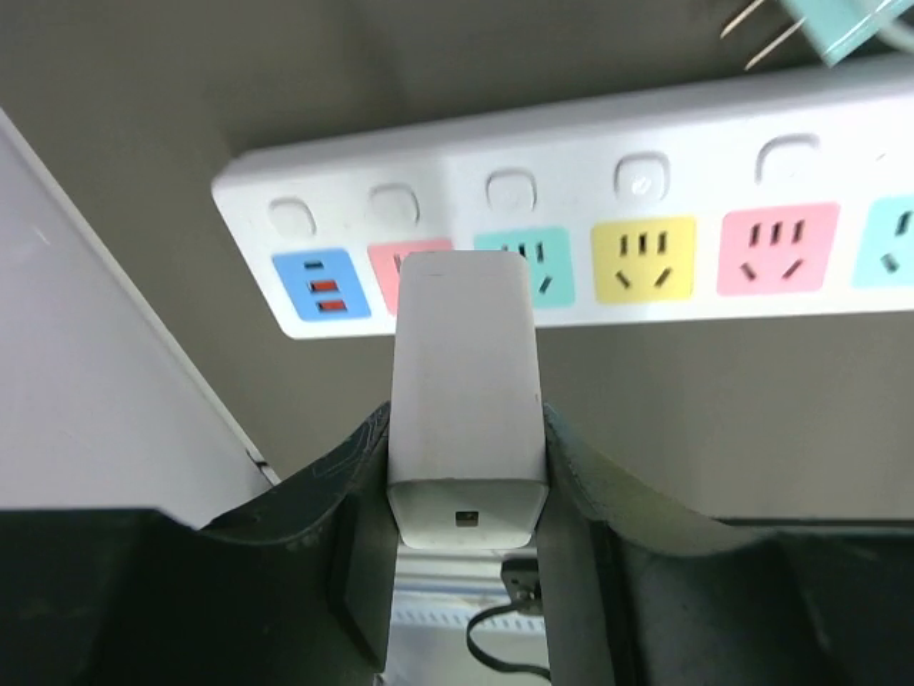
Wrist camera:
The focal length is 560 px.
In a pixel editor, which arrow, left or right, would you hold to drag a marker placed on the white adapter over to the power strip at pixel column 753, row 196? right
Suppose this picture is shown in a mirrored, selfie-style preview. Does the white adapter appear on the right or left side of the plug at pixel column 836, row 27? right
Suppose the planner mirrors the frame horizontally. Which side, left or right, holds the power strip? left
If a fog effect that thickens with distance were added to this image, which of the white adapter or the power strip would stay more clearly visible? the white adapter
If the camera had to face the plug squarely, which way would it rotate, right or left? right
